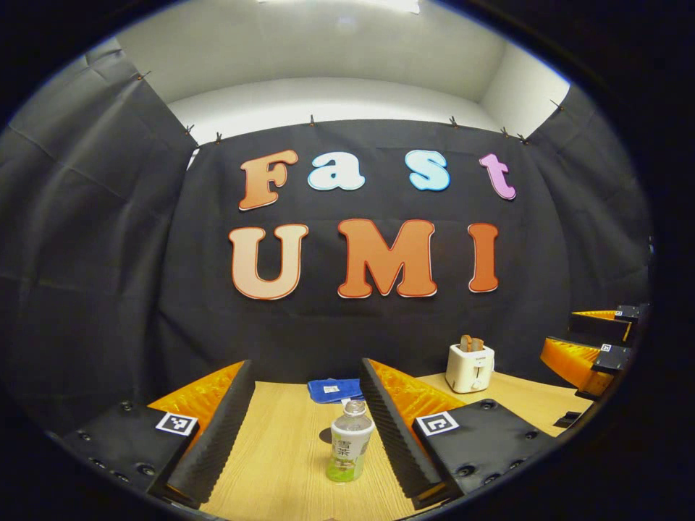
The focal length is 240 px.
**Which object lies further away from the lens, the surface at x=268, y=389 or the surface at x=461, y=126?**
The surface at x=461, y=126

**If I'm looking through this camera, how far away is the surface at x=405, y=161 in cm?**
About 88.7 centimeters

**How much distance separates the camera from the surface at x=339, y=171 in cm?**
About 86.6 centimeters

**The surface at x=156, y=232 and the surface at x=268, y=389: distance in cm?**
About 81.7 centimeters

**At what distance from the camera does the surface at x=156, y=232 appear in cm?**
About 68.6 centimeters

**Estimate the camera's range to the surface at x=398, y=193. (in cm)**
About 84.2 centimeters

